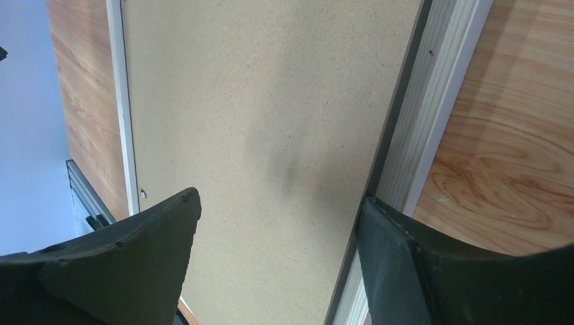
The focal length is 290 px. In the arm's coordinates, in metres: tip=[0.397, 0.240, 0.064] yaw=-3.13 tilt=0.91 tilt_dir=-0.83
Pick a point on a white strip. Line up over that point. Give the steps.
White strip: at (120, 77)
Spot straight below the gripper: (293, 187)
Offset right in the image ≈ -0.256 m
Offset up in the image ≈ 0.067 m
Image right, in the arm's axes = (cos(yaw), sin(yaw)) = (cos(-3.13), sin(-3.13)) = (-1.000, -0.012)
Image up, in the arm's axes = (-sin(yaw), cos(yaw)) = (0.012, -1.000)
Move = offset right × image right + offset up × image up = -0.256 × (-1.000, -0.012) + 0.067 × (0.012, -1.000) = (0.257, -0.064) m
New position = tip + move = (0.397, 0.240) + (0.257, -0.064) = (0.654, 0.176) m
Length of the move = √(0.257² + (-0.064)²) = 0.265 m
Already lined up (within 0.02 m)? 0.265 ≥ 0.02, so no
